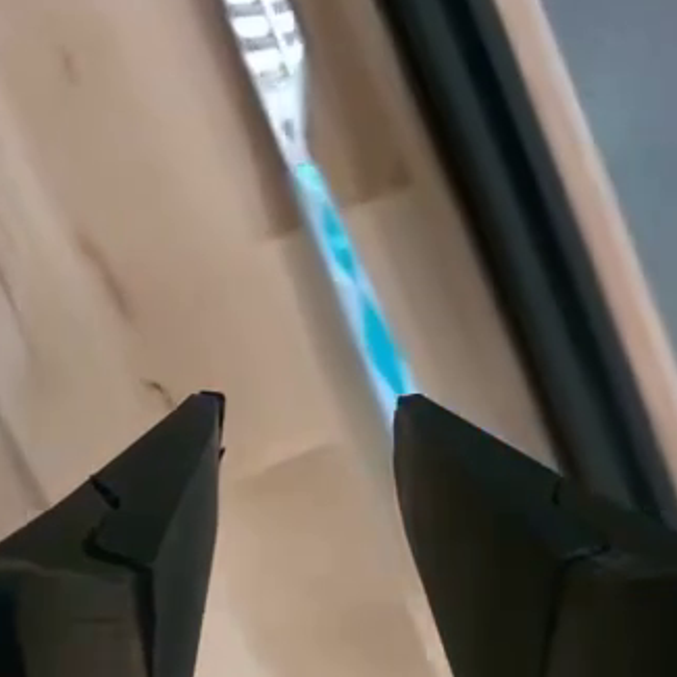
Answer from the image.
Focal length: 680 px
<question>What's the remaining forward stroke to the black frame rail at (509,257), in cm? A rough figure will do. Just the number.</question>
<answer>7</answer>
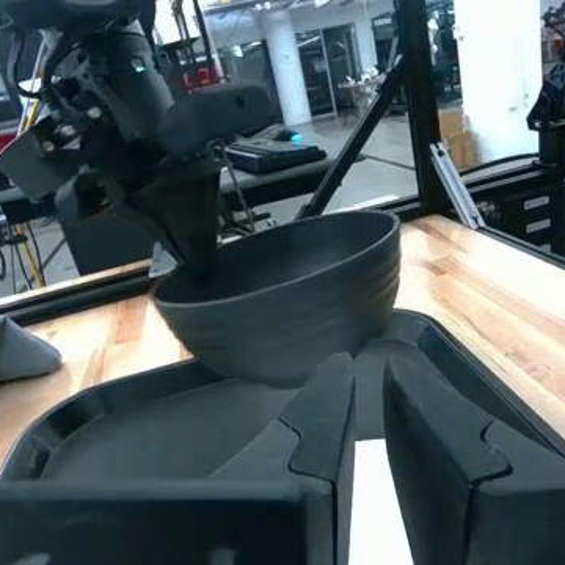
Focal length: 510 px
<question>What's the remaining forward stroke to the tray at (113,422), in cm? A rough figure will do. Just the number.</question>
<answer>27</answer>
